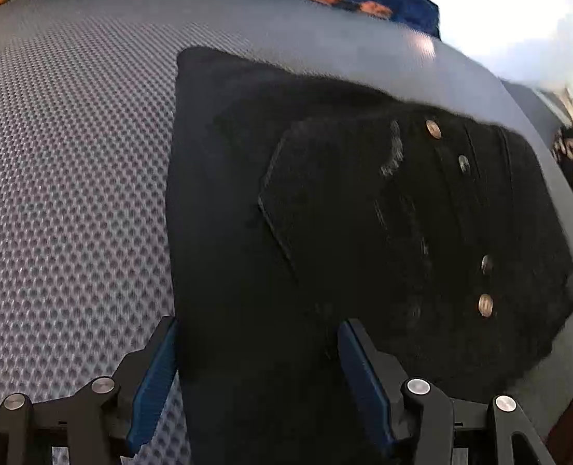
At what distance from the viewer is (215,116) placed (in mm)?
141

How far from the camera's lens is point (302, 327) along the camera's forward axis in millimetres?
115

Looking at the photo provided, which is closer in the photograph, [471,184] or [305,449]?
[305,449]

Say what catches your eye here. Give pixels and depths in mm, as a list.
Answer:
- five-sided patch pocket [324, 199]: 135 mm
- folded black pants [309, 252]: 126 mm

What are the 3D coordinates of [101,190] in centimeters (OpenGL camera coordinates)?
(-9.5, 2.2, -14.3)

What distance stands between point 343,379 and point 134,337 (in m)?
0.086

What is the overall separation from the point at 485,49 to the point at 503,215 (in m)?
0.645

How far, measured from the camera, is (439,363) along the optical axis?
0.126 m

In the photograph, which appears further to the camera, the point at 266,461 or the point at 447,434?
the point at 266,461

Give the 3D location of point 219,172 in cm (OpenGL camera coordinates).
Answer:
(-2.8, 2.6, -13.2)

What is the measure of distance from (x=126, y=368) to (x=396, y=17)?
1.813 feet

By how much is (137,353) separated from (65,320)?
0.179 feet

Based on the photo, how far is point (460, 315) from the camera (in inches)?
5.45

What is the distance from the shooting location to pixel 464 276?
14.7 centimetres

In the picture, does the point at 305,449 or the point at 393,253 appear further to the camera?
the point at 393,253

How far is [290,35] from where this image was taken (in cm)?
27.9

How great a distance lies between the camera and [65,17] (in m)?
0.212

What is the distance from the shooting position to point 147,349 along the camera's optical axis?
0.286ft
